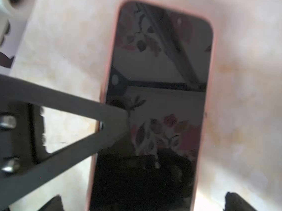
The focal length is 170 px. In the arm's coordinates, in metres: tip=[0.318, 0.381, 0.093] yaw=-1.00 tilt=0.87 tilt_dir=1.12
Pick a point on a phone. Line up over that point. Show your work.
Phone: at (152, 121)
Going straight down, the gripper lands at: (166, 196)
Offset right in the picture ≈ -0.002 m
Offset up in the picture ≈ 0.048 m
Picture right, in the arm's axes = (cos(yaw), sin(yaw)) = (cos(-1.00), sin(-1.00)) = (0.540, -0.841)
Picture up, in the arm's axes = (-sin(yaw), cos(yaw)) = (0.841, 0.540)
Move = offset right × picture right + offset up × picture up = -0.002 × (0.540, -0.841) + 0.048 × (0.841, 0.540) = (0.039, 0.028) m
Goal = tip + move = (0.318, 0.381) + (0.039, 0.028) = (0.357, 0.409) m
Distance to move = √(0.039² + 0.028²) = 0.048 m
Lined up to begin with (within 0.02 m)? 0.048 ≥ 0.02, so no
